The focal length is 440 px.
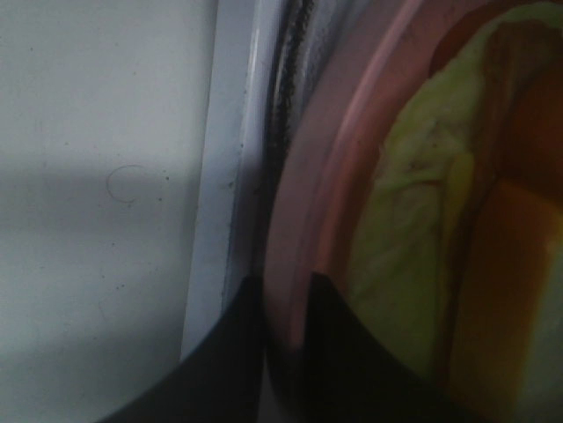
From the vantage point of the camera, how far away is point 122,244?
0.161 metres

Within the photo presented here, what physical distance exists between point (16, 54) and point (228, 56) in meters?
0.064

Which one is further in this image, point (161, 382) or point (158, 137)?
point (158, 137)

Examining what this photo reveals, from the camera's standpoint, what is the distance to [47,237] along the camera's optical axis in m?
0.149

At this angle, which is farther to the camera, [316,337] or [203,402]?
[316,337]

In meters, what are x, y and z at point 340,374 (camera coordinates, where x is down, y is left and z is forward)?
(0.030, -0.010, 0.074)

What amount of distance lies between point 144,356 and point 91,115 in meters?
0.094

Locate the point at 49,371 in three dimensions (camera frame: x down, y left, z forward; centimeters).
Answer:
(6.3, 8.2, 15.7)

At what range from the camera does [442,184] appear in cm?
13.9

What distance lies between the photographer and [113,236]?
0.159m

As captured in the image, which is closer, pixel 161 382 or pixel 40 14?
pixel 161 382

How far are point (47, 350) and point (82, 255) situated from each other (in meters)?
0.035

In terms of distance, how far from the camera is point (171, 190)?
16.5 centimetres

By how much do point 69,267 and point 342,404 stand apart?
12.1 centimetres

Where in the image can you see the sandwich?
(457, 238)

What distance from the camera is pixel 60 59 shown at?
14.2 cm

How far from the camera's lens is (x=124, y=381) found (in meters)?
0.171

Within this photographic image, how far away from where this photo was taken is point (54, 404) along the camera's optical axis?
0.523ft

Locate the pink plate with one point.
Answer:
[304,220]
